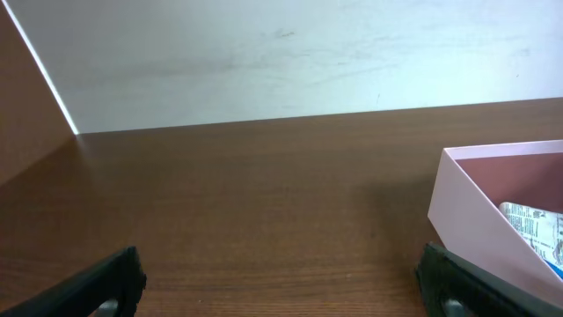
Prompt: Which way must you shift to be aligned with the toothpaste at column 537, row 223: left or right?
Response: right

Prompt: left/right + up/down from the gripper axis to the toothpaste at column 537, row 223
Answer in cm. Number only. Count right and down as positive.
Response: [24.0, 9.9]

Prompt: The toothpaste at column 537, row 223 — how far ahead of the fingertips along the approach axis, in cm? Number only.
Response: 14.2

